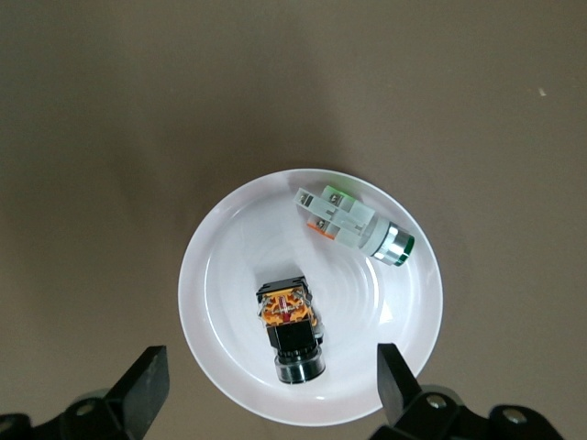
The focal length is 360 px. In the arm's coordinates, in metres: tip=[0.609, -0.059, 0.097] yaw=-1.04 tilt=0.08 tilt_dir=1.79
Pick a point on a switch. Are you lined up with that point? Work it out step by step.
Switch: pixel (291, 328)
Where the gripper would land: (287, 300)
Error right in the image ≈ 0.003 m
Error up in the image ≈ -0.019 m
Image right, in the arm's axes = (cos(yaw), sin(yaw)) = (cos(-1.04), sin(-1.04)) = (0.506, -0.862)
Image up, in the arm's axes = (-sin(yaw), cos(yaw)) = (0.862, 0.506)
Move = error right × image right + error up × image up = 0.003 × (0.506, -0.862) + (-0.019) × (0.862, 0.506) = (-0.015, -0.012) m
Target = tip + move = (0.609, -0.059) + (-0.015, -0.012) = (0.594, -0.071) m
Length of the move = √((-0.015)² + (-0.012)²) = 0.019 m
Lined up (within 0.02 m)? 0.019 < 0.02, so yes
